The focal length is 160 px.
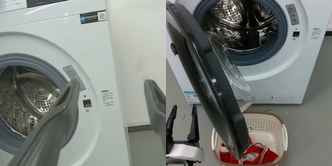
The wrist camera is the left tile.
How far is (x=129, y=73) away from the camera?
3.291 ft

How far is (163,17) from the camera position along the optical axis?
0.863 metres

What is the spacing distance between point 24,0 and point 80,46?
0.186 meters

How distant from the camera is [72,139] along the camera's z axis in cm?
54.3

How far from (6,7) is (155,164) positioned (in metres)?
0.905

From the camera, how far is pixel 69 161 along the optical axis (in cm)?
56.5

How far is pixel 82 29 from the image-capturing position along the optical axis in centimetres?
41.9

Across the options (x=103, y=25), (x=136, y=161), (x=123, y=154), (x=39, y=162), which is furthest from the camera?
(x=136, y=161)

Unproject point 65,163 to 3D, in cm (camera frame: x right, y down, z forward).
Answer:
(-5.6, 26.7, 57.0)

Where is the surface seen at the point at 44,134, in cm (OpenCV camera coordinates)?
(-1.7, 2.3, 7.9)

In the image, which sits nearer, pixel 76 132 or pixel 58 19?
pixel 58 19

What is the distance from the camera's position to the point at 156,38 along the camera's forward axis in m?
0.905

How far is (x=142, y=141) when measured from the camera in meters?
0.985

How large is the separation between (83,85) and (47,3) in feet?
0.764

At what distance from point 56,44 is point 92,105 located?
19.7 cm

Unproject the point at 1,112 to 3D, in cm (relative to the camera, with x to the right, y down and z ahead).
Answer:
(-30.5, 11.0, 67.6)

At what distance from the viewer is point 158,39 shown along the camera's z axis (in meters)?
0.905

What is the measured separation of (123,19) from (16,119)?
2.431 feet

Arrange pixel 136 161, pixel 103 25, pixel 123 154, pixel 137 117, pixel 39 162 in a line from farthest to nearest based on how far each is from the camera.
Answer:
pixel 137 117, pixel 136 161, pixel 123 154, pixel 103 25, pixel 39 162

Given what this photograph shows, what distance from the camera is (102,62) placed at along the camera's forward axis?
0.431 m

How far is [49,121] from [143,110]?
3.479ft

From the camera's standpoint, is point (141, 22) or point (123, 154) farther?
point (141, 22)
